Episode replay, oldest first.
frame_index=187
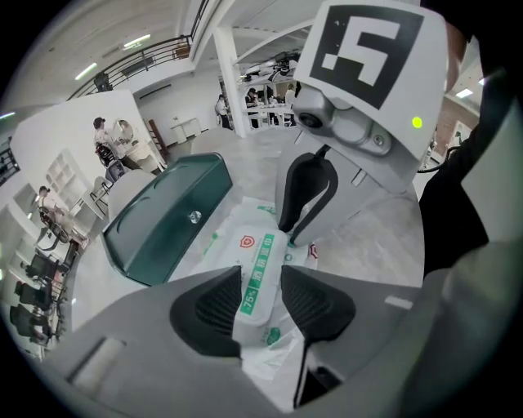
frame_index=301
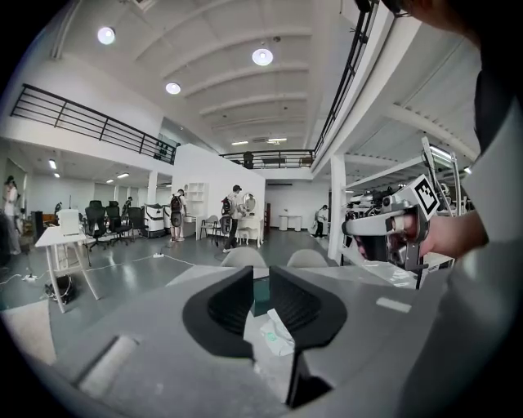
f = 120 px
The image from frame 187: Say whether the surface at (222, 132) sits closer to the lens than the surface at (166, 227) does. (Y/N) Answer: N.
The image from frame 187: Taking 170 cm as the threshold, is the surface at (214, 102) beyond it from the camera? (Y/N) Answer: Y.
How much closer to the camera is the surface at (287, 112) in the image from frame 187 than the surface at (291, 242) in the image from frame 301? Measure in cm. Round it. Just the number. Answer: 292
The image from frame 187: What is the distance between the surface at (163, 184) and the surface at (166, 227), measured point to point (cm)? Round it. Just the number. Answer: 11
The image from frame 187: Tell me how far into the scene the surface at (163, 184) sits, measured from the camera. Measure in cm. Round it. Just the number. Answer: 21
